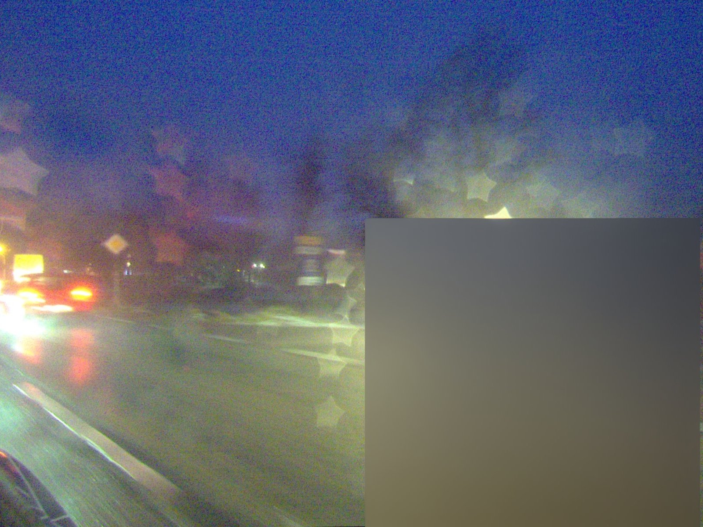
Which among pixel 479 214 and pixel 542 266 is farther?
pixel 479 214

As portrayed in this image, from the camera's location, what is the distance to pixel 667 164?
67.2 ft

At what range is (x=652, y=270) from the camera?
69.6ft

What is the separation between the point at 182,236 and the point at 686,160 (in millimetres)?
27633

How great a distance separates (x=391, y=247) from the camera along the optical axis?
909 inches

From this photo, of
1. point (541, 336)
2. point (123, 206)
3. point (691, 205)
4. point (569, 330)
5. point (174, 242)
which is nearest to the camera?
point (541, 336)

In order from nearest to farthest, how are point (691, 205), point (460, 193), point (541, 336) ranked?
1. point (541, 336)
2. point (691, 205)
3. point (460, 193)

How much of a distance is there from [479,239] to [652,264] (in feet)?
33.2

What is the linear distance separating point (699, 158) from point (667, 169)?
1308 mm

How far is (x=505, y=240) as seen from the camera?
94.5 feet

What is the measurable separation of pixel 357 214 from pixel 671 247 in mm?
15415

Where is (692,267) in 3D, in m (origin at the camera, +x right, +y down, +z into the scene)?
(16.29, 0.18, 20.21)

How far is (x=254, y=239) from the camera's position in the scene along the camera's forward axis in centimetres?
2495

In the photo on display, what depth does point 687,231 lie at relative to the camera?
20257mm

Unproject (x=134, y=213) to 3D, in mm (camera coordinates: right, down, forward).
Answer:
(-14354, -3201, 29712)

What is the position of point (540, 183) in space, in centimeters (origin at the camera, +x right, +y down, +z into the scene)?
(1320, -541, 2997)

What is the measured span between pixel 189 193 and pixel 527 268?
24500 mm

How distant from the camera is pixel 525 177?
89.7 ft

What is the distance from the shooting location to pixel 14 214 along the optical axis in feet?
101

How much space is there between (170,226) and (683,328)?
2895 cm

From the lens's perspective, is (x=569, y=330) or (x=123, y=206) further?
(x=123, y=206)

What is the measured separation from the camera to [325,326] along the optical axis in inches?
475

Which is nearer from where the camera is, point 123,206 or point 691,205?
point 691,205
